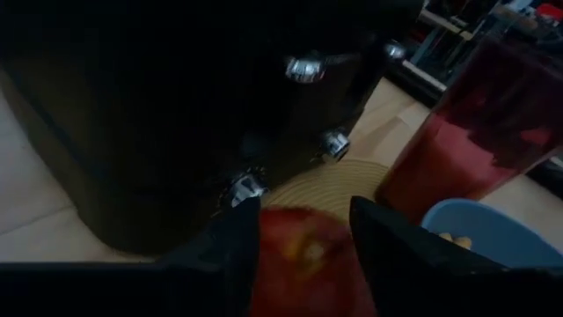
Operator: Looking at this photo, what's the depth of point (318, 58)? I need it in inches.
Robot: 4.9 inches.
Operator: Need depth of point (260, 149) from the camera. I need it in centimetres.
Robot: 16.5 centimetres.
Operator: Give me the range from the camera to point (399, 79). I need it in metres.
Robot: 0.546 metres.
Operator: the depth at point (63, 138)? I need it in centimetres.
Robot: 13.7 centimetres.
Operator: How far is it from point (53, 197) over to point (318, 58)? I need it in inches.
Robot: 7.0 inches.
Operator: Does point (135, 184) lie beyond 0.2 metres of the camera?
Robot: No.
